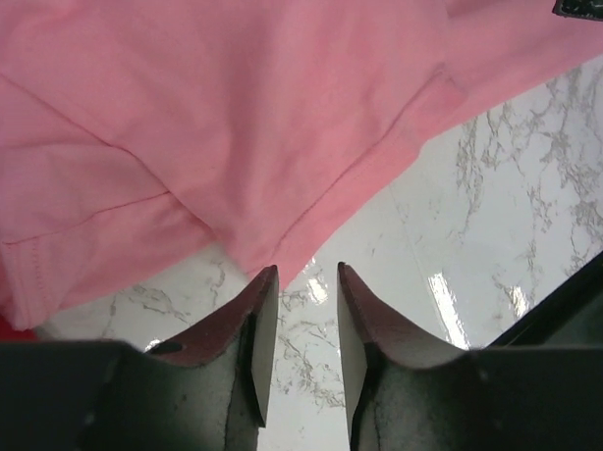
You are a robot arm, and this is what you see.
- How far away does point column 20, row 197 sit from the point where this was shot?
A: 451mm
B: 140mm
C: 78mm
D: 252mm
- B
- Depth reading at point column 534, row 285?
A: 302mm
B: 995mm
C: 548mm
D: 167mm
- A
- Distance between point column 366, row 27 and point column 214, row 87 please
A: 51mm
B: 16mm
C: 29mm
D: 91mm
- D
